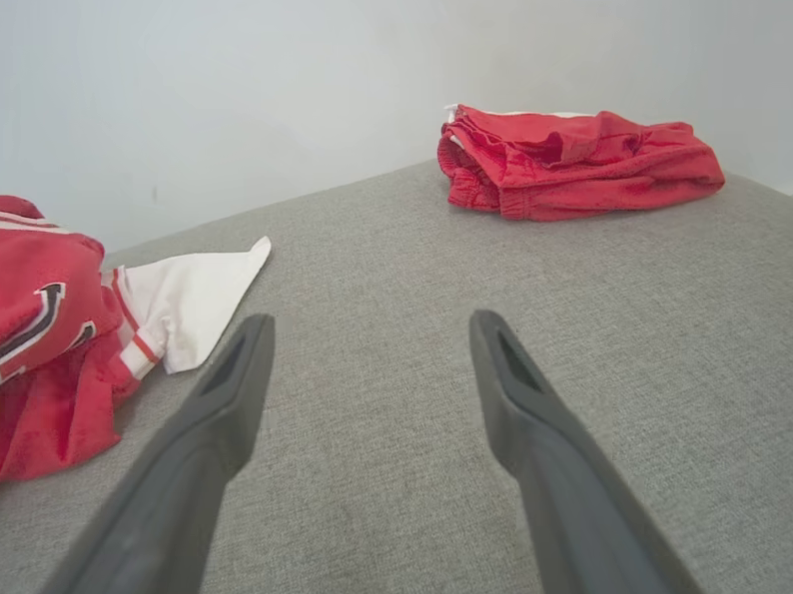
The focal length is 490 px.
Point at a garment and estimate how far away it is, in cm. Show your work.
Location: (545, 168)
Edge pixels: (438, 159), (722, 173)
Span in the image = √((722 − 438)² + (173 − 159)²) = 284 px
Physical span ≈ 18.8 cm
Distance = focal length × physical span ÷ span in the image = 490 × 18.8 ÷ 284 = 32.4 cm
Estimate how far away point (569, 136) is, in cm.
28.4
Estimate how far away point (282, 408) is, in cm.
22.4
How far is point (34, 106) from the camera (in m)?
0.525
